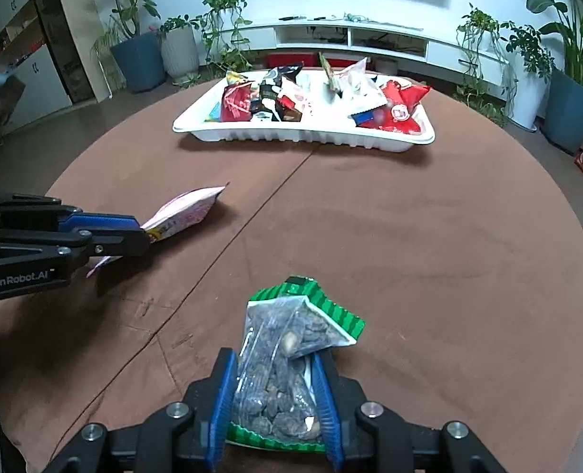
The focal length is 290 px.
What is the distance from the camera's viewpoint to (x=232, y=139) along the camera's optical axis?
306 mm

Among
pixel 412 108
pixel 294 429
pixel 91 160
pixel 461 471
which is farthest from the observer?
pixel 91 160

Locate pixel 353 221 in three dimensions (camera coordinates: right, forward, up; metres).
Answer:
(0.046, 0.213, 0.012)

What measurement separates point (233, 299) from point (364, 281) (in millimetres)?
82

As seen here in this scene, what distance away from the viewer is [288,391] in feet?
0.31

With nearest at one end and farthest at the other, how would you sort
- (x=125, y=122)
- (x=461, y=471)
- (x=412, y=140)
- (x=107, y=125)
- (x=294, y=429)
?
(x=461, y=471)
(x=294, y=429)
(x=412, y=140)
(x=125, y=122)
(x=107, y=125)

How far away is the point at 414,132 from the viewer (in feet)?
0.83

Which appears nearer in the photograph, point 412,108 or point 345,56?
point 412,108

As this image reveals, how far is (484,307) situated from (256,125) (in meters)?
0.25

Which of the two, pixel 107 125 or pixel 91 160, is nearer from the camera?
pixel 91 160

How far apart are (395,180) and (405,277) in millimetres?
105

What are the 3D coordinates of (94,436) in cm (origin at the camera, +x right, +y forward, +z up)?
(-5.2, 5.0, -5.1)

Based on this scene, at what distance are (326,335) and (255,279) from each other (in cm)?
8.5

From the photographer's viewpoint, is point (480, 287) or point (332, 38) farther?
point (332, 38)

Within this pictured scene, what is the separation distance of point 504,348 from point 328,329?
0.431 feet

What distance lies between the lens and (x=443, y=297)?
0.17 meters

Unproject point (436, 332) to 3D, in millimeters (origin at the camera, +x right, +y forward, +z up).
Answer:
(87, 151, -54)

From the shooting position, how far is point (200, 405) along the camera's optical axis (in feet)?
0.23

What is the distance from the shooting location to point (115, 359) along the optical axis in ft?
0.47

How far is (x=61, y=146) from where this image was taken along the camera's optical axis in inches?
66.24

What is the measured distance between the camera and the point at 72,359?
143 mm

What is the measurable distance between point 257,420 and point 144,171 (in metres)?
0.28

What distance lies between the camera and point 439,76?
169.7 centimetres
